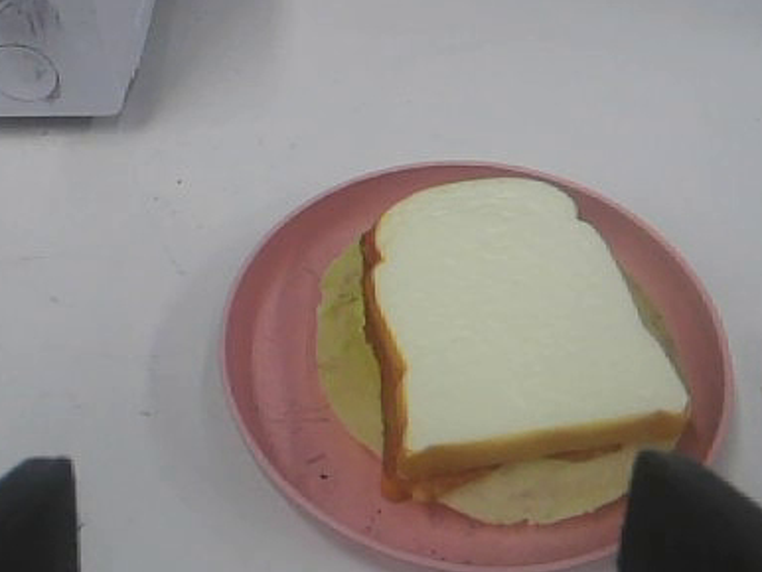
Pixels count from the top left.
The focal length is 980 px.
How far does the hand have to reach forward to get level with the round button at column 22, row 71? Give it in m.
Approximately 0.411 m.
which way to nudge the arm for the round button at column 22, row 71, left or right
I'd say left.
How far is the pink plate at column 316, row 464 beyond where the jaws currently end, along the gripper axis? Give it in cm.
That'd be 23.5 cm.
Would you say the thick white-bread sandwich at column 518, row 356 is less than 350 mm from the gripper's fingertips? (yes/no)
Yes
